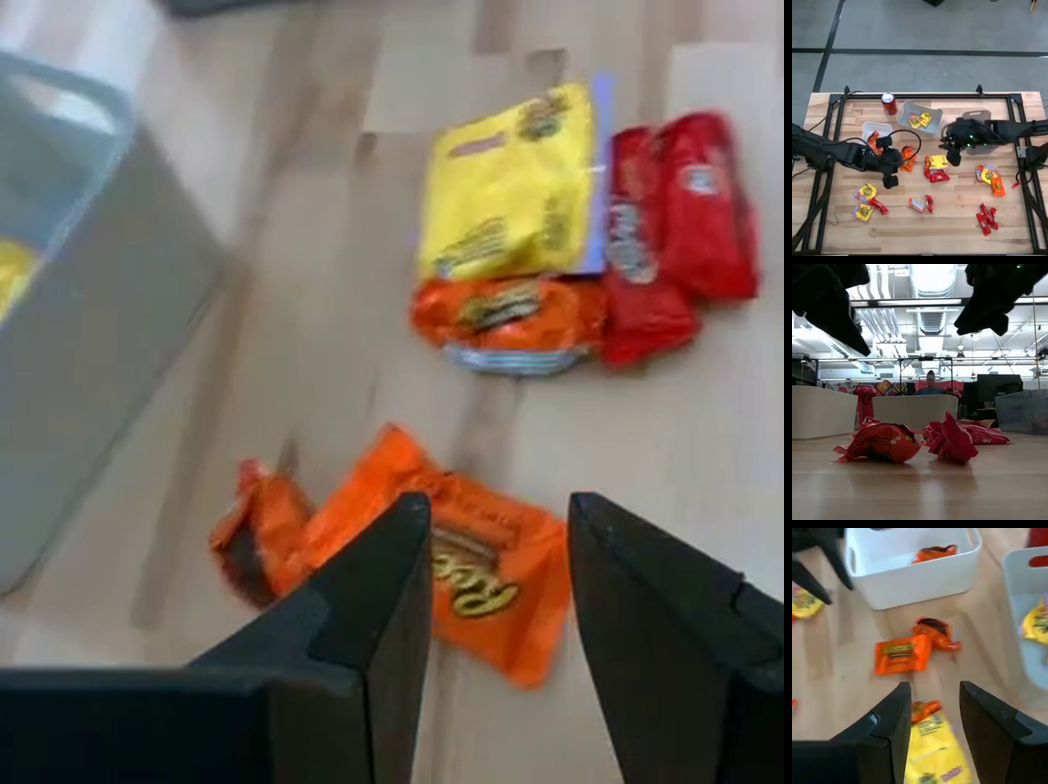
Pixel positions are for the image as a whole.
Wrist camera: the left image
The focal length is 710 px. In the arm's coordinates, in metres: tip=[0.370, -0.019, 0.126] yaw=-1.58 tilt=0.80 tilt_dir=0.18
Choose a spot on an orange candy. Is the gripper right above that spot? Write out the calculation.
Orange candy: at (464, 571)
Going straight down, the gripper lands at: (547, 623)
Gap right in the image ≈ -0.024 m
Gap up in the image ≈ 0.015 m
Image right, in the arm's axes = (cos(yaw), sin(yaw)) = (cos(-1.58), sin(-1.58)) = (-0.009, -1.000)
Image up, in the arm's axes = (-sin(yaw), cos(yaw)) = (1.000, -0.009)
Move = gap right × image right + gap up × image up = -0.024 × (-0.009, -1.000) + 0.015 × (1.000, -0.009) = (0.015, 0.024) m
Target = tip + move = (0.370, -0.019) + (0.015, 0.024) = (0.385, 0.005) m
Distance to move = √(0.015² + 0.024²) = 0.028 m
Lined up (within 0.02 m)? 0.028 ≥ 0.02, so no
